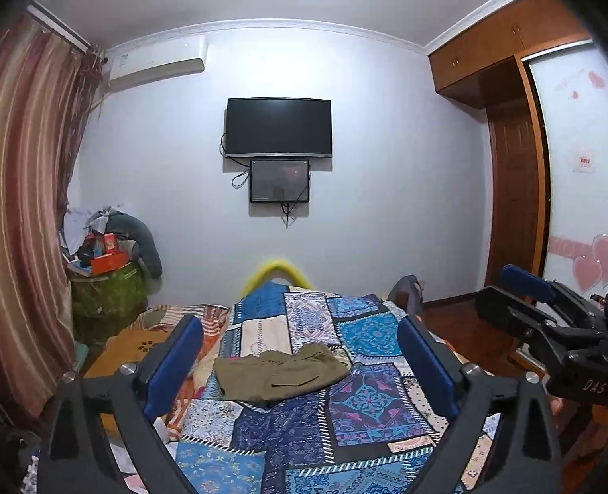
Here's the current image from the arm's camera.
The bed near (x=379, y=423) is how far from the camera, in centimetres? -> 37.0 cm
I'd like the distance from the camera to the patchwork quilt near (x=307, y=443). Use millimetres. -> 321 mm
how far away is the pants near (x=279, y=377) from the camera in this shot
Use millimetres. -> 550 mm
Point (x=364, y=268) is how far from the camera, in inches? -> 73.2 in
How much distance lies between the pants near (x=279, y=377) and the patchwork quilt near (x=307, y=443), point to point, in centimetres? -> 23.9 cm
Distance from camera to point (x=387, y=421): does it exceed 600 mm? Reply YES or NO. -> NO
